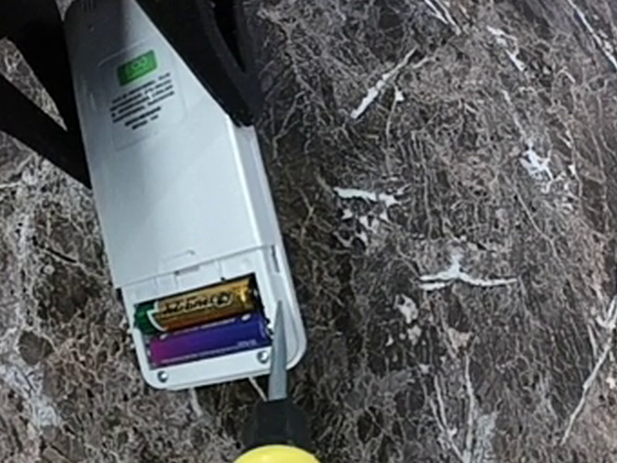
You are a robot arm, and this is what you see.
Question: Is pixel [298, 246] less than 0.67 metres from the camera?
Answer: yes

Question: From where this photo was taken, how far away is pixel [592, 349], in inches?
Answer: Maybe 15.0 inches.

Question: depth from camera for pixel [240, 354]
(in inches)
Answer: It's roughly 7.0 inches from the lens.

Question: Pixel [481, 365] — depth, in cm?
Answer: Pixel [481, 365] sits about 34.9 centimetres away.

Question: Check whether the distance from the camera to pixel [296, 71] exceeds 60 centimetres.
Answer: no

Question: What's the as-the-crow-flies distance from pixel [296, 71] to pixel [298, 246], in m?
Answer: I get 0.117 metres.

